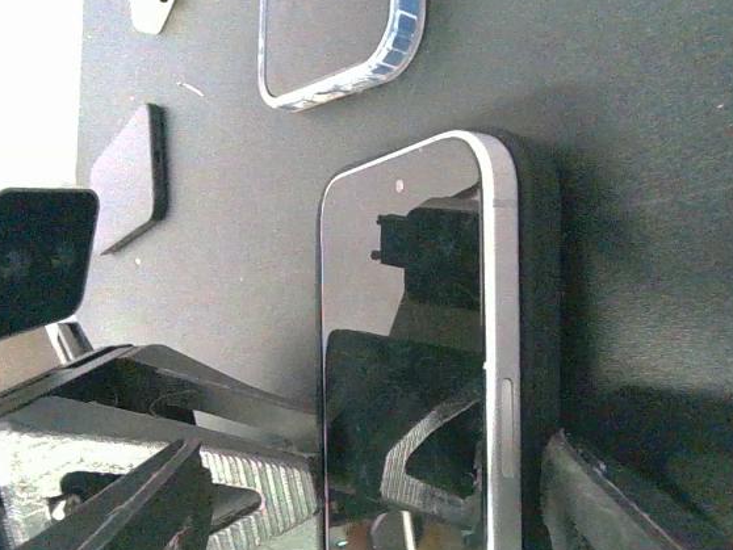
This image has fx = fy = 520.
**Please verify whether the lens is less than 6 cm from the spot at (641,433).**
no

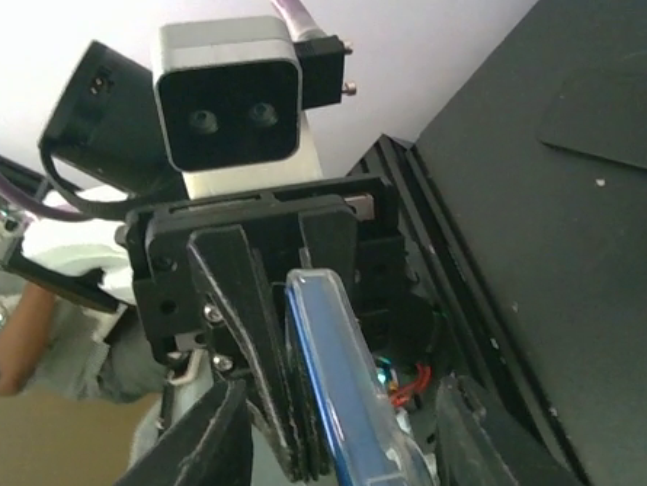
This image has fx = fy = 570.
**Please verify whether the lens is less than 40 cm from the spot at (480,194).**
no

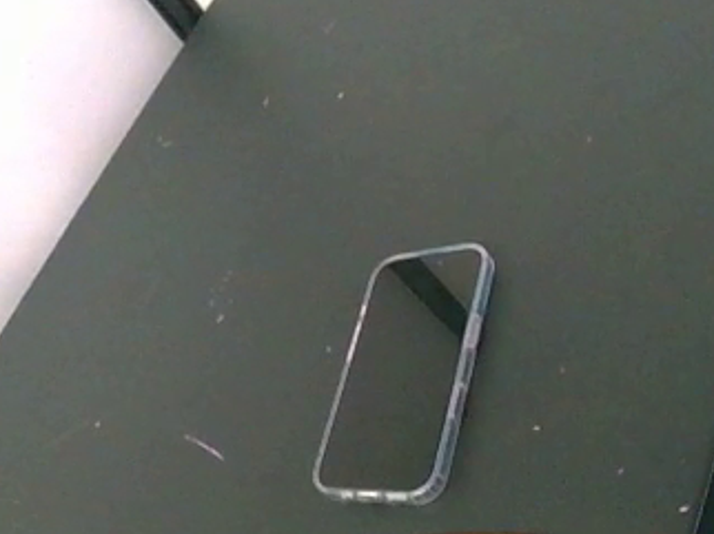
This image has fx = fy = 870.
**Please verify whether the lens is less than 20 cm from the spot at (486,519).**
no

